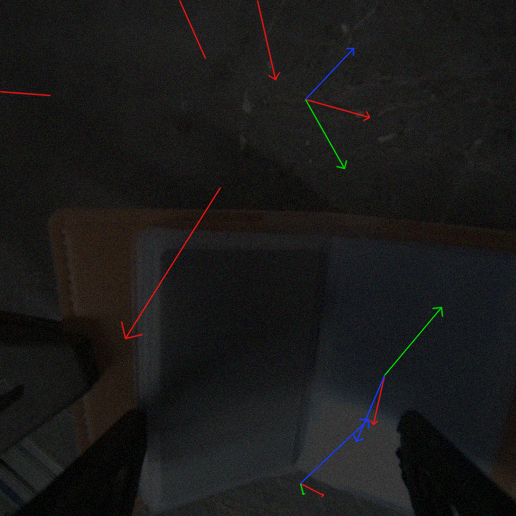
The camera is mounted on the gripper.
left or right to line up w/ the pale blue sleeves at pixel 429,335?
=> right
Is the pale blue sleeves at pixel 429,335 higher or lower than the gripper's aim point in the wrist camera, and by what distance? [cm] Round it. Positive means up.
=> +2
